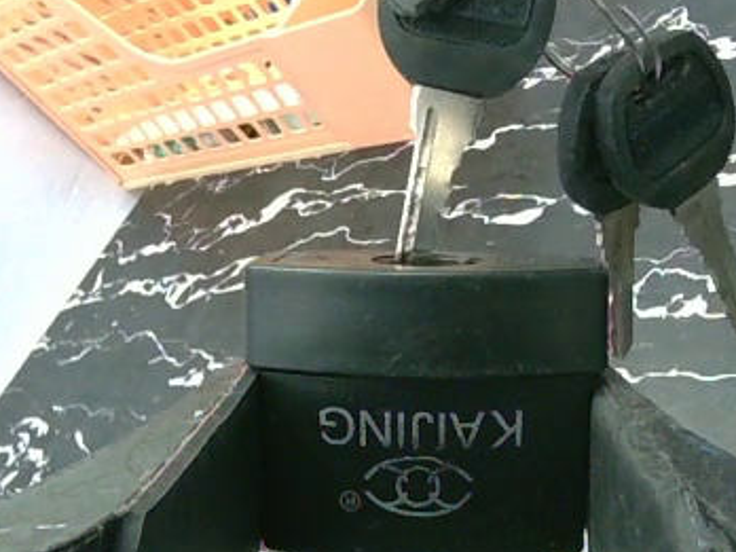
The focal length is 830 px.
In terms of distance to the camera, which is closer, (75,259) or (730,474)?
(730,474)

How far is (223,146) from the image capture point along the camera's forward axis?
581mm

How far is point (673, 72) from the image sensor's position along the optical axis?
0.124 meters

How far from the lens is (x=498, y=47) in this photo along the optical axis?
11.9cm

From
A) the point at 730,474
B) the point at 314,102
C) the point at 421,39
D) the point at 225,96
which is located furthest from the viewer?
the point at 225,96

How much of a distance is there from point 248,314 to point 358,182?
1.197ft

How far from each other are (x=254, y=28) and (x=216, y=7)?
0.100 ft

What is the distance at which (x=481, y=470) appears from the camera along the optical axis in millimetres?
123

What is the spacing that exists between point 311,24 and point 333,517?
1.170ft

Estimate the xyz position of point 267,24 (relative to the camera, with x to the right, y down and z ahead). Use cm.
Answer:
(-6.8, -17.2, 57.4)

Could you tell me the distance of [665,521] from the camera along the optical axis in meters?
0.089

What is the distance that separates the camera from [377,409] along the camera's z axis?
123 mm

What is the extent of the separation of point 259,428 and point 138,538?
0.050 meters

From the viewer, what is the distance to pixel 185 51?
0.636m

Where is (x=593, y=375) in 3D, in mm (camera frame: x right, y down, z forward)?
(34, 15, 122)

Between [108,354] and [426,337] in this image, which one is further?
[108,354]

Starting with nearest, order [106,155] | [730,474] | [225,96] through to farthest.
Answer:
1. [730,474]
2. [225,96]
3. [106,155]

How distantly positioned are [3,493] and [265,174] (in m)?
0.249

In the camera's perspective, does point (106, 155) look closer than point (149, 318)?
No

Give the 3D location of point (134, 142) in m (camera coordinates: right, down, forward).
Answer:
(-0.171, -0.098, 0.626)

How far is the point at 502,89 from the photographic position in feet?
0.400

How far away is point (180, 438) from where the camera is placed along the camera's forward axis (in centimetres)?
10.6

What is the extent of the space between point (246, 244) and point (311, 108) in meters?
0.091
